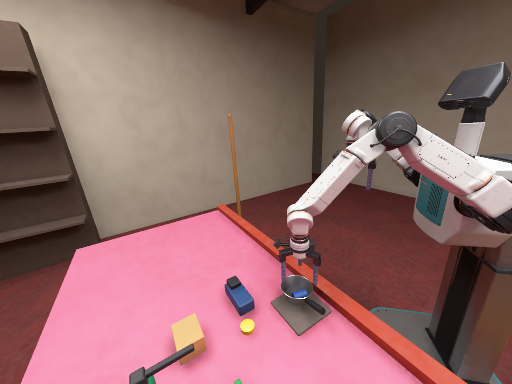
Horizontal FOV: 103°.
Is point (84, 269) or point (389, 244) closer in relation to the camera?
point (84, 269)

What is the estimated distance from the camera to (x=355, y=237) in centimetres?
257.0

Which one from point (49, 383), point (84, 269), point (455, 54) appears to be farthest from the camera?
point (455, 54)

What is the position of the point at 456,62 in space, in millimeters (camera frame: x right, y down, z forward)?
(2781, -1796, 2841)

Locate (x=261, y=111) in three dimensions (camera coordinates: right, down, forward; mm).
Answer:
(103, -1501, 3819)

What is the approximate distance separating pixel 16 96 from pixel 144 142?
1.22 meters

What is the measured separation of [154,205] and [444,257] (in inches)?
147.67

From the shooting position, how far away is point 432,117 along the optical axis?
3.19 m

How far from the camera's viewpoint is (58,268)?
2.36 m

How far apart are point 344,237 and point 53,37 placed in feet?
13.36

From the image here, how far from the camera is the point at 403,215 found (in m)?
3.04

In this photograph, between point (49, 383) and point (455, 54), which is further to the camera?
point (455, 54)

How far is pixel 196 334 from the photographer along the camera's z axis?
626 mm

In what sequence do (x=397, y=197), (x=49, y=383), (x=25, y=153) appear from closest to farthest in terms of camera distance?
1. (x=49, y=383)
2. (x=25, y=153)
3. (x=397, y=197)

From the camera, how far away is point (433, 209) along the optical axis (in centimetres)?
79.6

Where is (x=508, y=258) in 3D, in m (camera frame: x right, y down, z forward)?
(0.912, 0.240, 0.740)

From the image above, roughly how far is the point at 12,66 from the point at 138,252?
2.33 metres

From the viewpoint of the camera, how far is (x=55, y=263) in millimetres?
2436

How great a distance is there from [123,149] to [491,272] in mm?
3542

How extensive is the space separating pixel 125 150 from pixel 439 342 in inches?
140.80

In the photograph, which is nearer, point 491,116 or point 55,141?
point 55,141

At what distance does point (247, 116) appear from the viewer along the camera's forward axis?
12.129 ft

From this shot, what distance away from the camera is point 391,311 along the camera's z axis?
4.242 ft
